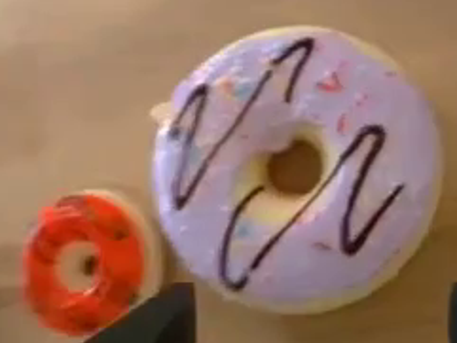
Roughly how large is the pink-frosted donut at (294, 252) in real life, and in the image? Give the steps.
Actual size ≈ 7.9 cm
Edges: (154, 169), (440, 169)
Size in the image = 440 − 154 = 286 px
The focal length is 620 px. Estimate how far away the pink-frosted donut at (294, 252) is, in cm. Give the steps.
Distance = focal length × actual size / size in the image = 620 × 7.9 / 286 = 17.1 cm
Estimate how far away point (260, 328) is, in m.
0.196
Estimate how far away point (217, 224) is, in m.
0.168
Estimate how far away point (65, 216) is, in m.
0.197
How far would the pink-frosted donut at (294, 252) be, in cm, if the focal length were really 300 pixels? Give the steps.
Distance = focal length × actual size / size in the image = 300 × 7.9 / 286 = 8.3 cm
